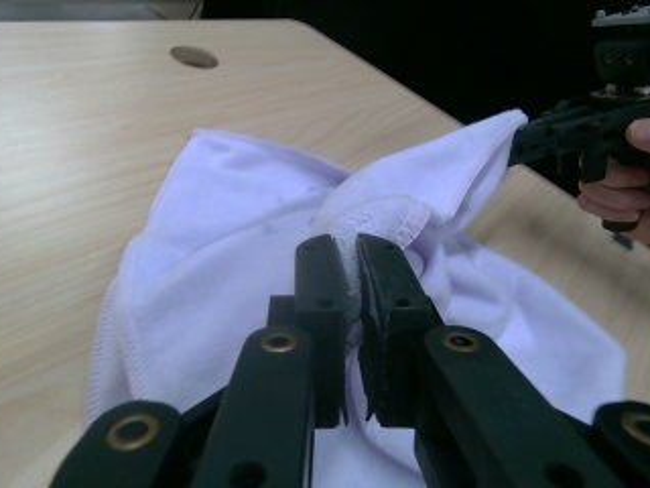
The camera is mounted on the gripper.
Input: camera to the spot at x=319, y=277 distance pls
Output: around 9.3 cm
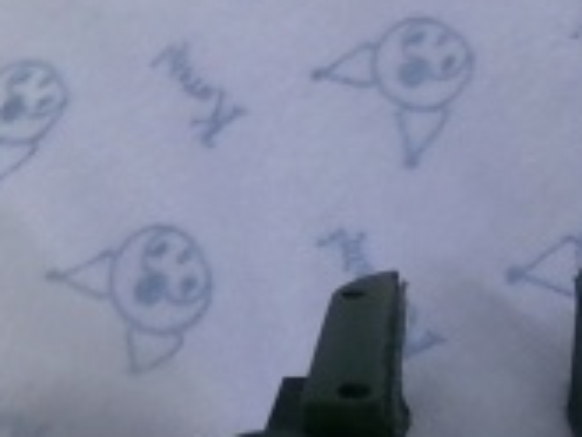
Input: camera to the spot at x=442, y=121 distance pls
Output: around 13.4 cm
